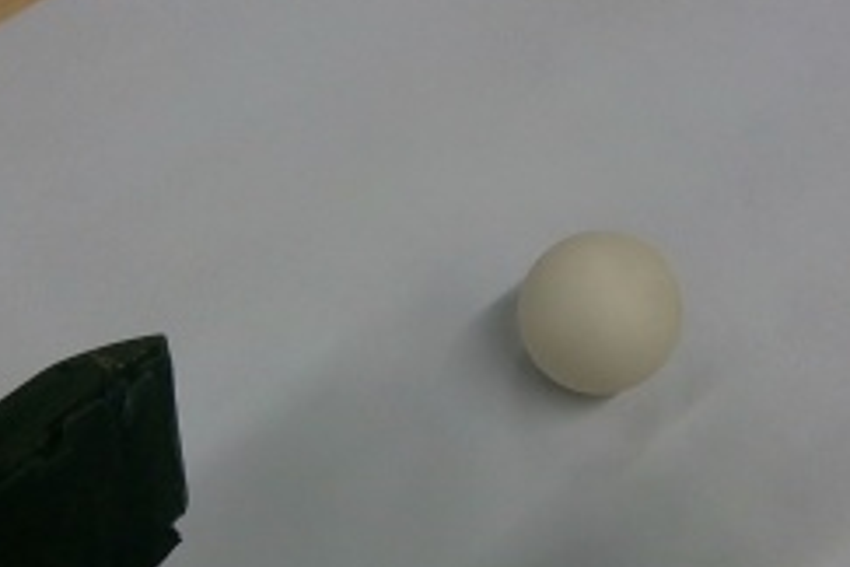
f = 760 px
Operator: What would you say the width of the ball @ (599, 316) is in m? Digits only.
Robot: 0.04
